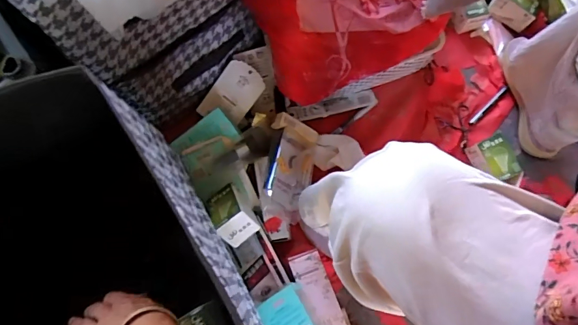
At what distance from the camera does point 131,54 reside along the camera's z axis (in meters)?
0.559

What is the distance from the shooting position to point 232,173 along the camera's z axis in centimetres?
67.5

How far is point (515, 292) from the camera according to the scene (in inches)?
8.69

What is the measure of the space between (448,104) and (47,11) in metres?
0.638

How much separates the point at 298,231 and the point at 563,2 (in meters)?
0.640

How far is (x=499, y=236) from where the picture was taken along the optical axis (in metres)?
0.232

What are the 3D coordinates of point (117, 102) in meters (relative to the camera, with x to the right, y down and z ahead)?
(-0.169, -0.059, 0.406)

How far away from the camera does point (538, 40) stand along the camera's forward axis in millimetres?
582

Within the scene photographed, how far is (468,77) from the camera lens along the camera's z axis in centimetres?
75.5

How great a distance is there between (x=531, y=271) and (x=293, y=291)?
0.406 metres

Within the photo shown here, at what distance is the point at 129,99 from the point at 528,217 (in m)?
0.578

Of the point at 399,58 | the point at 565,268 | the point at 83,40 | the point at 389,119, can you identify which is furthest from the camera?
the point at 389,119

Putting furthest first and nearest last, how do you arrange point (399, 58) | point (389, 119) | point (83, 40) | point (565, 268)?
point (389, 119), point (399, 58), point (83, 40), point (565, 268)

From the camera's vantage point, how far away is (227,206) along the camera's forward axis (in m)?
0.613

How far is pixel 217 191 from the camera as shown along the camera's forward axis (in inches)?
26.49

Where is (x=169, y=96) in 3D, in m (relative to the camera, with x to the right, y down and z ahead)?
(-0.198, -0.110, 0.674)

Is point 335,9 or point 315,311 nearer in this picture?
point 335,9

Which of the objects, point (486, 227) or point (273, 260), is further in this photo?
point (273, 260)

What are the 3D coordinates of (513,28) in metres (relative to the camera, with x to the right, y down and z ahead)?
(0.451, -0.270, 0.761)

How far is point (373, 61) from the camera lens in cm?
57.9

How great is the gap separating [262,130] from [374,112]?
21.7 cm

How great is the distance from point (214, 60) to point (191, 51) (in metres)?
0.048

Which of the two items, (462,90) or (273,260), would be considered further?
(462,90)
